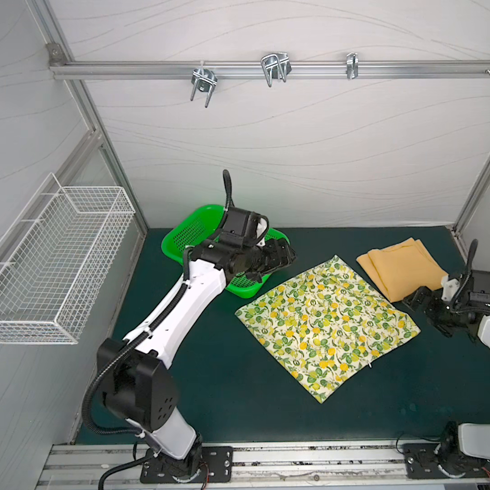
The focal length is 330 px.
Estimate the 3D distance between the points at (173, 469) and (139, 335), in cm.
41.2
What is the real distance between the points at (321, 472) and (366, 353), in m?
0.314
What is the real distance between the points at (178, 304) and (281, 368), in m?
0.484
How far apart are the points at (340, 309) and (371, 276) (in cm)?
17.1
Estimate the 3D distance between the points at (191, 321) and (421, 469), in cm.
63.2
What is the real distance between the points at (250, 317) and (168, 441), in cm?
45.1
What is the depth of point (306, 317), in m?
0.994
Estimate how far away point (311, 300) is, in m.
1.034
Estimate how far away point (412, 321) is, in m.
0.955
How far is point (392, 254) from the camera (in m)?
1.141
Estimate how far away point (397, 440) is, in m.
0.768
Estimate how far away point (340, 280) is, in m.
1.079
